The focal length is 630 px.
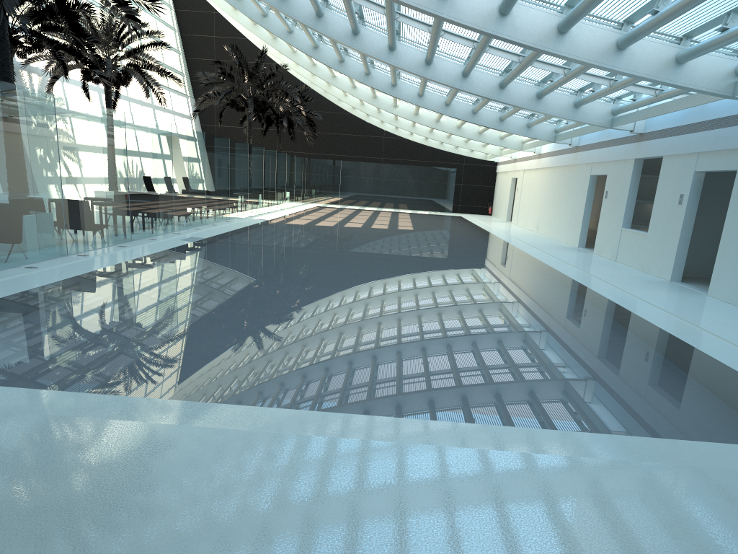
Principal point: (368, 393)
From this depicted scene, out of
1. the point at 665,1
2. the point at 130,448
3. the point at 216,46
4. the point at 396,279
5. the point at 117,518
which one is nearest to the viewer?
the point at 117,518

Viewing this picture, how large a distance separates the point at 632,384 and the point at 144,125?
1264cm

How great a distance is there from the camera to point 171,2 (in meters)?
36.9

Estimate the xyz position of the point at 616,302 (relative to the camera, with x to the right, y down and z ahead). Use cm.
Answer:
(421, -155, 1069)

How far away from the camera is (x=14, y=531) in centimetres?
292

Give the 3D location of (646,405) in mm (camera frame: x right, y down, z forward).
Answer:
(2410, 102, 5464)

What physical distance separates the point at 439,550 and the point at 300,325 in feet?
16.0

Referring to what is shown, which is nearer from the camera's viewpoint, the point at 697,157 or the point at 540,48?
the point at 540,48

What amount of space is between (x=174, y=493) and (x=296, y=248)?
12629 mm

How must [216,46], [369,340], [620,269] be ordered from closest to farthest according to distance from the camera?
[369,340] < [620,269] < [216,46]

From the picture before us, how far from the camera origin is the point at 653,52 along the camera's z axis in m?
9.84

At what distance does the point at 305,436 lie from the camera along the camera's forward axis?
422 centimetres

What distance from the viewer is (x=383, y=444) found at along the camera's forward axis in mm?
4165

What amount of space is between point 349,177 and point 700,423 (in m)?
36.4

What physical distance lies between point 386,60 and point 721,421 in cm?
1353

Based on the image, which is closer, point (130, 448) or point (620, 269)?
point (130, 448)

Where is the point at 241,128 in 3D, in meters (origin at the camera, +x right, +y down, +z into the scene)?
(-8.01, -16.59, 39.34)

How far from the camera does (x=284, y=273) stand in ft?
37.3

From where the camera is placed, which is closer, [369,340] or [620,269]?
[369,340]

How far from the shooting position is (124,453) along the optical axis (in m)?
3.78

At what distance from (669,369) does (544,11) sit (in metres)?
6.44

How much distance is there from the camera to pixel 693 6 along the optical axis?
24.4 feet

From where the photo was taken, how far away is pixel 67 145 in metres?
11.0
